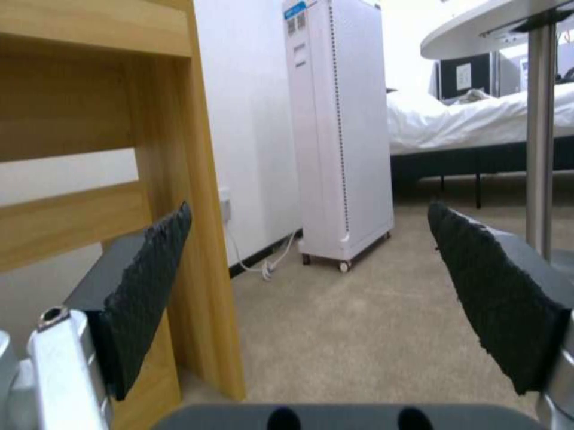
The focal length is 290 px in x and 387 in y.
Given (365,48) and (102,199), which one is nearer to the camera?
(102,199)

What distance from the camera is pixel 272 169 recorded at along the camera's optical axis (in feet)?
6.149

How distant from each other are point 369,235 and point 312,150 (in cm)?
47.1

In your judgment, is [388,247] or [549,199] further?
[388,247]

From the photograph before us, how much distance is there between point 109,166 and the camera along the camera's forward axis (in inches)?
46.07

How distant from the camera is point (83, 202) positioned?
67.0 centimetres

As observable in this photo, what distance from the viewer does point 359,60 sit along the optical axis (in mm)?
1432

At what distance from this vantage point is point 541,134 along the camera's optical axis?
1.028 m

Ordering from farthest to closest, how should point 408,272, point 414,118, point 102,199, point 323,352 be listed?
point 414,118 → point 408,272 → point 323,352 → point 102,199

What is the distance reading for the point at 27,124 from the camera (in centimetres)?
71.0

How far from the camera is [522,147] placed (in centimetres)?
182.7

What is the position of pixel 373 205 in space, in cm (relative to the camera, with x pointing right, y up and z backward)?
(45.8, 3.4, -158.6)

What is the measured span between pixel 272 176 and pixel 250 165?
19.6cm

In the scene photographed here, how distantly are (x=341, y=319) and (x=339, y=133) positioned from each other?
62.8cm

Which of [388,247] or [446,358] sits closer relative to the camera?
[446,358]

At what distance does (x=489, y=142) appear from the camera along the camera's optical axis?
1898mm

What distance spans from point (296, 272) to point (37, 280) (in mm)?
1078

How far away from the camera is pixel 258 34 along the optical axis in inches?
68.79

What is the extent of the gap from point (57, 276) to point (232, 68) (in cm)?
109.8

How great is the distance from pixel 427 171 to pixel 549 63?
121.8 cm

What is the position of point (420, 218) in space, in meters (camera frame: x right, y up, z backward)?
(0.912, -0.029, -2.031)

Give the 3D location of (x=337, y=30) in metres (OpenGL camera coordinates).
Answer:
(0.216, 0.615, -1.299)

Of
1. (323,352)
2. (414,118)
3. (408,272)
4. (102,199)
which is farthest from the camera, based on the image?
(414,118)
